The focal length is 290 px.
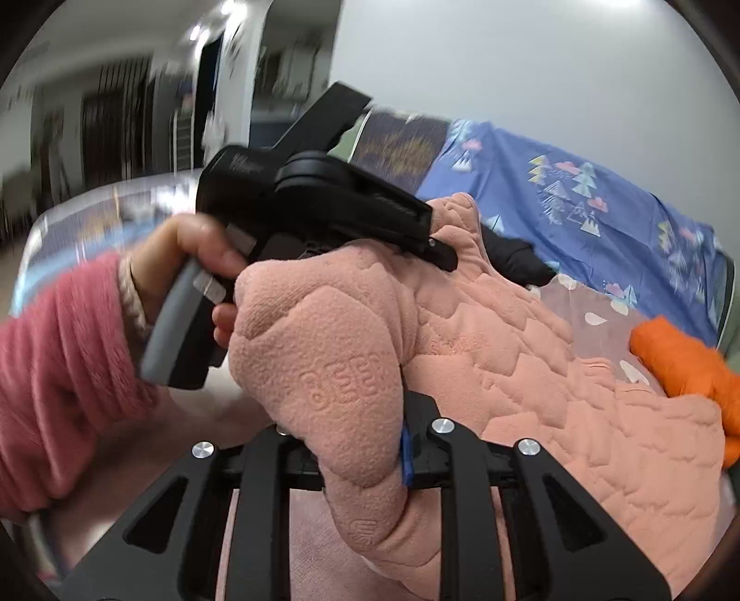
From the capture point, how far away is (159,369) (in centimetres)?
11.9

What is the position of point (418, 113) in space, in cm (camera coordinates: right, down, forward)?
(23.6, -85.9, 108.2)

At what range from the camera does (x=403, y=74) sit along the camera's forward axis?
44.24 inches

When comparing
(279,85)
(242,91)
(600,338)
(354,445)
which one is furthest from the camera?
(279,85)

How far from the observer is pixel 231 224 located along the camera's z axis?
125mm

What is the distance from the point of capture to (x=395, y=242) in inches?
5.55

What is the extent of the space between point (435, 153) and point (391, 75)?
0.626 m

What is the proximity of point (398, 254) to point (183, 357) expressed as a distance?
12.7 centimetres

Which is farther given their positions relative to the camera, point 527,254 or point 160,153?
point 160,153

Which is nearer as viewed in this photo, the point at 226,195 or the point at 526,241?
the point at 226,195

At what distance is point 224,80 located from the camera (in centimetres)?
217.8

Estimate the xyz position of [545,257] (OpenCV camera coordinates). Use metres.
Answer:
(0.597, -0.153, 0.815)

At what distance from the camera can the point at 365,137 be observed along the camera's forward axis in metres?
1.216

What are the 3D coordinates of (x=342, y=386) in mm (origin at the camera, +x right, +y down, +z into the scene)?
(-7, 23, 78)

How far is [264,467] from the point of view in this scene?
0.065 m

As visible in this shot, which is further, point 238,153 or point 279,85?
point 279,85

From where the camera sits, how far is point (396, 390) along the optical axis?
0.085 m

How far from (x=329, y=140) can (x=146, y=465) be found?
0.884ft

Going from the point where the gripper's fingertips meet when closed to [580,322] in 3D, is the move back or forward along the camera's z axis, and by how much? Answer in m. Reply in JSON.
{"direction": "forward", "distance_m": 0.365}

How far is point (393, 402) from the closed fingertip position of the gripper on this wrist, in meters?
0.048

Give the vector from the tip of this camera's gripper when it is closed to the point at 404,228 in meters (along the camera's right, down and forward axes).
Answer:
(0.017, -0.072, 0.002)

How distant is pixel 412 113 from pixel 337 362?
1.371 metres

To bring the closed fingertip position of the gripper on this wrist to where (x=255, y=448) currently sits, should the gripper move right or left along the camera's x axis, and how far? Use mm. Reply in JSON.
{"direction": "left", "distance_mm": 34}

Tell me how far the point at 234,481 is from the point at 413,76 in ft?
5.265

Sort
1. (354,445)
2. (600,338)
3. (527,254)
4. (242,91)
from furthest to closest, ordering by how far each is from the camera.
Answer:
(242,91)
(600,338)
(527,254)
(354,445)

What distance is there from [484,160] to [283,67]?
3051 millimetres

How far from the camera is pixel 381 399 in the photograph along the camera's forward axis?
0.264ft
